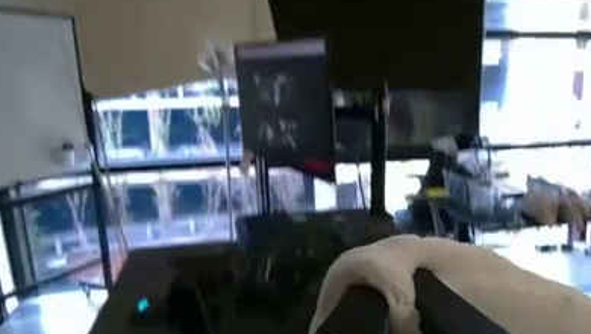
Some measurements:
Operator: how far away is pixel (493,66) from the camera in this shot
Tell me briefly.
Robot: In this image, the depth of pixel (493,66) is roughly 3.29m.
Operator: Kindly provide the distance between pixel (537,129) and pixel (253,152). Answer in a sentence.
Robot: The actual distance between pixel (537,129) and pixel (253,152) is close to 2.71m.
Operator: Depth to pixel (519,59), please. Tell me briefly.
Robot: Pixel (519,59) appears at a camera distance of 3.31m.
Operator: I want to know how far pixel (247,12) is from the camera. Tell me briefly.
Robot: The depth at pixel (247,12) is 2.88m.
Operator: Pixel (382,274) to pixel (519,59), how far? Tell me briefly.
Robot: As the crow flies, pixel (382,274) to pixel (519,59) is 3.64m.
